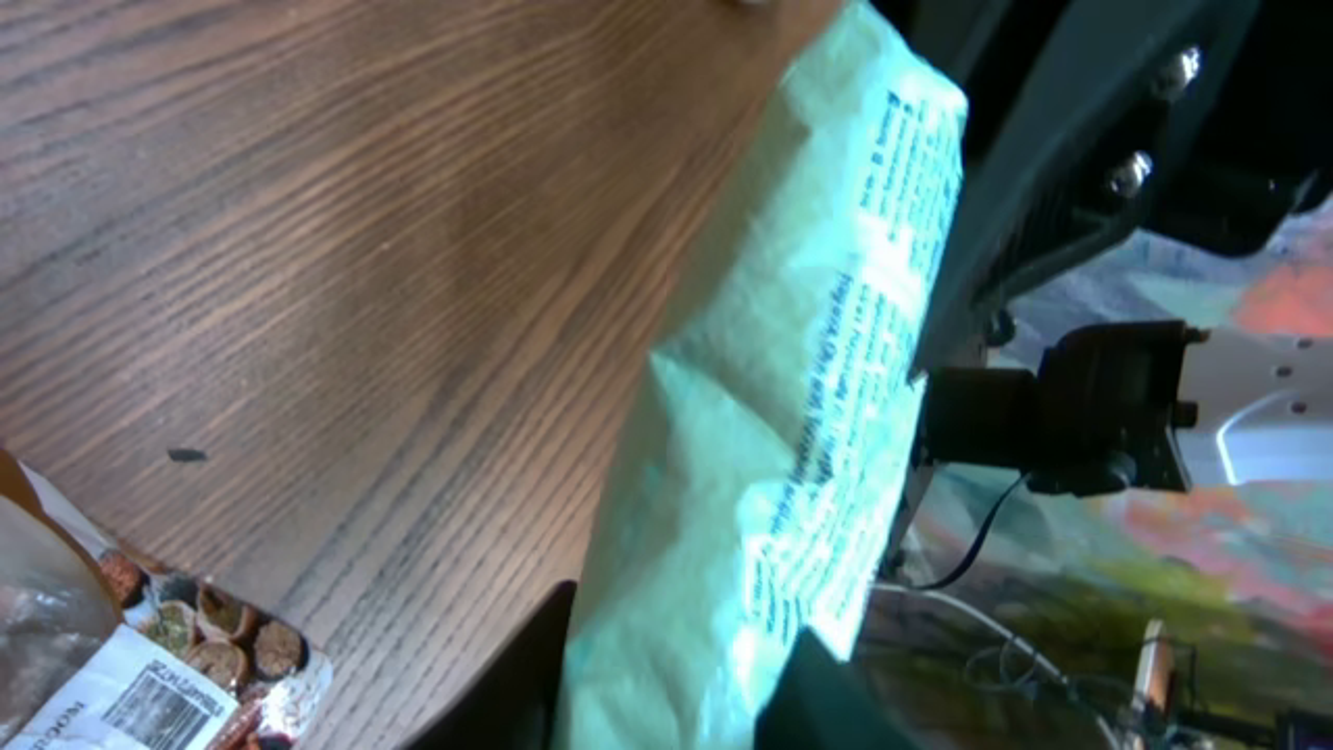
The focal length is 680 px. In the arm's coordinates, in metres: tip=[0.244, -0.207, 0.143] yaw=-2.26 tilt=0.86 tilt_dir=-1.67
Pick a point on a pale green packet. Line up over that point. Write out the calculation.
Pale green packet: pixel (752, 496)
Going straight down, the gripper lands at: (313, 474)
Error right in the picture ≈ -0.011 m (measured parallel to the ground, though from here the point appears right of the landing spot)
Error up in the picture ≈ 0.022 m (measured parallel to the ground, though from here the point appears below the landing spot)
Picture right, in the arm's axes = (cos(yaw), sin(yaw)) = (cos(-2.26), sin(-2.26)) = (-0.636, -0.772)
Picture up, in the arm's axes = (-sin(yaw), cos(yaw)) = (0.772, -0.636)
Move = error right × picture right + error up × picture up = -0.011 × (-0.636, -0.772) + 0.022 × (0.772, -0.636) = (0.024, -0.005) m
Goal = tip + move = (0.244, -0.207) + (0.024, -0.005) = (0.268, -0.212) m
Length of the move = √(0.024² + (-0.005)²) = 0.025 m
Lined up already (within 0.02 m)? 0.025 ≥ 0.02, so no
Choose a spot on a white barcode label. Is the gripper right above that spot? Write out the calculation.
White barcode label: pixel (136, 701)
Going straight down, the gripper lands at: (313, 474)
Error right in the picture ≈ -0.048 m
Error up in the picture ≈ -0.044 m
Picture right, in the arm's axes = (cos(yaw), sin(yaw)) = (cos(-2.26), sin(-2.26)) = (-0.636, -0.772)
Picture up, in the arm's axes = (-sin(yaw), cos(yaw)) = (0.772, -0.636)
Move = error right × picture right + error up × picture up = -0.048 × (-0.636, -0.772) + (-0.044) × (0.772, -0.636) = (-0.003, 0.065) m
Goal = tip + move = (0.244, -0.207) + (-0.003, 0.065) = (0.241, -0.142) m
Length of the move = √((-0.003)² + 0.065²) = 0.065 m
Lined up (within 0.02 m)? 0.065 ≥ 0.02, so no
